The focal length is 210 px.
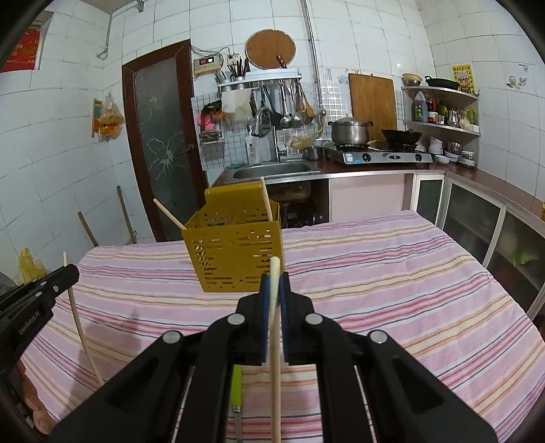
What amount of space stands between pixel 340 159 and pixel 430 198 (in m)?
0.705

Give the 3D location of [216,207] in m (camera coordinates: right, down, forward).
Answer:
(-0.100, -0.028, 0.362)

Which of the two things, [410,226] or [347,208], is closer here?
[410,226]

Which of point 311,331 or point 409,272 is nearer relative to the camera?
point 311,331

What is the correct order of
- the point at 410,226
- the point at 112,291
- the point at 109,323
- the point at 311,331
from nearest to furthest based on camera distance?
the point at 311,331 < the point at 109,323 < the point at 112,291 < the point at 410,226

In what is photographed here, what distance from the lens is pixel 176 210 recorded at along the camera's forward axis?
1686 millimetres

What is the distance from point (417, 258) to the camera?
1.123 ft

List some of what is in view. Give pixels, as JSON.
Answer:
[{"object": "green-handled utensil", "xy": [235, 385]}]

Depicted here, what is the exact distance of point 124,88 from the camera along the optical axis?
45.37 inches

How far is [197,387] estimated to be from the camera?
40 millimetres

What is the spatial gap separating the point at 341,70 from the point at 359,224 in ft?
4.771

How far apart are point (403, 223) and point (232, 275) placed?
426 mm

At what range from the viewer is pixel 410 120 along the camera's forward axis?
1.402 meters

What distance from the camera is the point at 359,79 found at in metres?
1.270

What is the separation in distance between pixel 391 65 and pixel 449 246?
1.787m

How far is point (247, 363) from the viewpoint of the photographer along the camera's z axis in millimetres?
61

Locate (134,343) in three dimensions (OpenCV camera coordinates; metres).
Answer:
(-0.221, 0.190, 0.238)

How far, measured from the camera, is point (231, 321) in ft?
0.232
